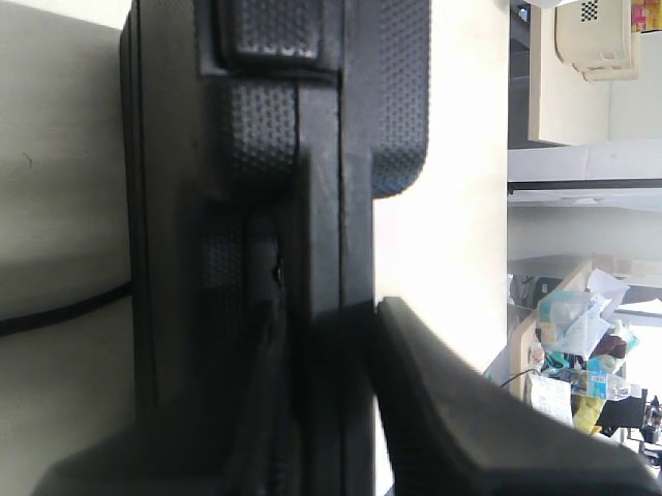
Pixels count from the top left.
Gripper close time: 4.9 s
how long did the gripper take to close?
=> 4.9 s
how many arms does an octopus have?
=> An octopus has eight arms.
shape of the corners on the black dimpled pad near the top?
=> rounded
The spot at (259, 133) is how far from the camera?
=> From the viewpoint of this photo, the spot at (259, 133) is 9 centimeters away.
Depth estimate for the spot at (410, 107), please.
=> The distance from the camera to the spot at (410, 107) comes out to 11 centimeters.
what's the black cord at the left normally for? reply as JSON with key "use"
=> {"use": "carrying power or signals"}
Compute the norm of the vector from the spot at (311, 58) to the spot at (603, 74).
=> From the spot at (311, 58) to the spot at (603, 74) it is 128 centimeters.
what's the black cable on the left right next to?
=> the big black textured object
